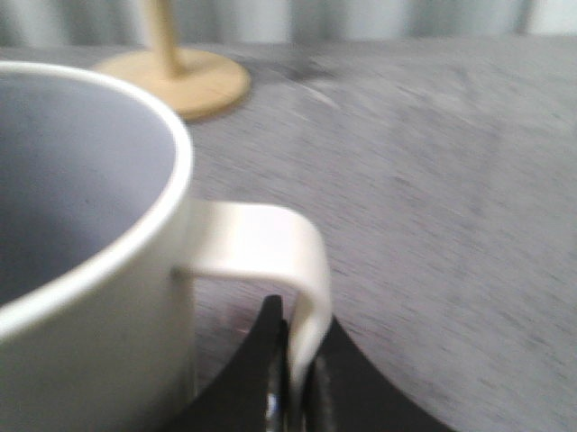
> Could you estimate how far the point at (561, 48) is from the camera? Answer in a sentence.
The point at (561, 48) sits about 47.0 cm away.
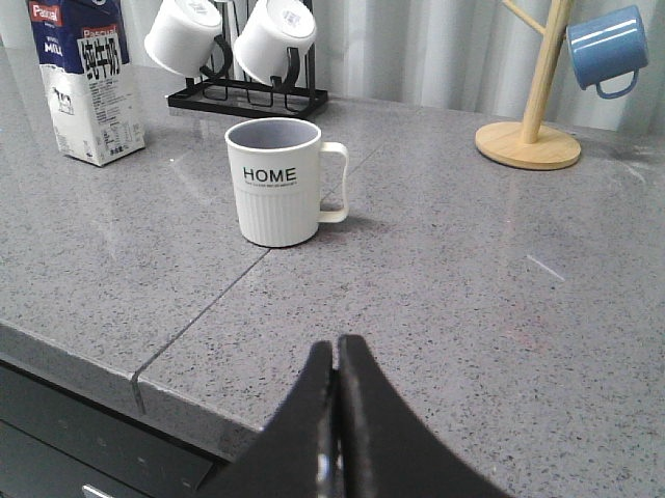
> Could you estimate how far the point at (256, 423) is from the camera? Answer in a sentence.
The point at (256, 423) sits about 30.5 cm away.
